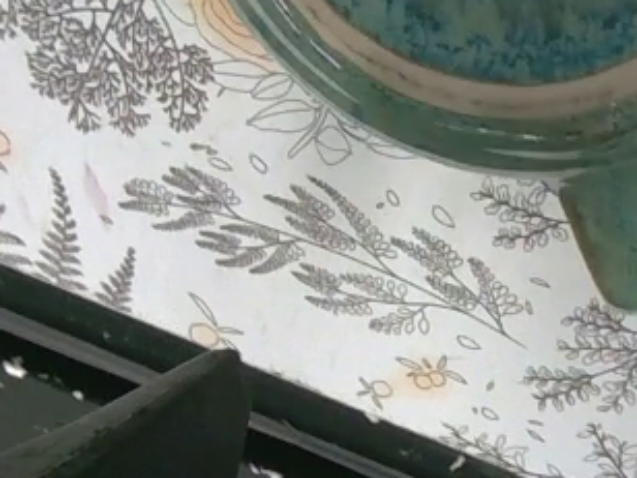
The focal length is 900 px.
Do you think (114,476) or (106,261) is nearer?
(114,476)

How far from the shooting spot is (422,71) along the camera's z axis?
0.114 metres

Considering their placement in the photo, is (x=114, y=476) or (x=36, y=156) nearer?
(x=114, y=476)

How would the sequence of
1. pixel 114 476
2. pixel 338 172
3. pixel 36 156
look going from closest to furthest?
pixel 114 476
pixel 338 172
pixel 36 156

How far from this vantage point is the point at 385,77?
11.7 cm

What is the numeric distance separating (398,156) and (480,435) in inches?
3.34

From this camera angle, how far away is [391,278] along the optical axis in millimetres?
232

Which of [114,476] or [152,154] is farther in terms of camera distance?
[152,154]

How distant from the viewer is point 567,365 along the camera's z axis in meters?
0.227

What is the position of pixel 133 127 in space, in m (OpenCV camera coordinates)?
(-0.044, -0.028, 0.237)

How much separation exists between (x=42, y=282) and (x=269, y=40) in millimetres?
168

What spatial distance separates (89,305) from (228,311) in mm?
43

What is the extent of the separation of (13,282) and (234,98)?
9.7 cm

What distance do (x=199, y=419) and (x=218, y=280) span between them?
4.80 inches

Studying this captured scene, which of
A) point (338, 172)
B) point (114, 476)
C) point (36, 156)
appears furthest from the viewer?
point (36, 156)

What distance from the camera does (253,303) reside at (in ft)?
0.823

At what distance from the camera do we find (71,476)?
0.096 metres

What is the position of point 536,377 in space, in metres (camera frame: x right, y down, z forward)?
(0.058, 0.037, 0.232)

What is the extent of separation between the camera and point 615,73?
0.105 m

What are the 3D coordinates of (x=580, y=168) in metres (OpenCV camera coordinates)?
(0.036, -0.010, 0.118)

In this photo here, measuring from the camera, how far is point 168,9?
0.718ft

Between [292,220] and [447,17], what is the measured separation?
127mm

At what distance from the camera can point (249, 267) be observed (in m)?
0.246
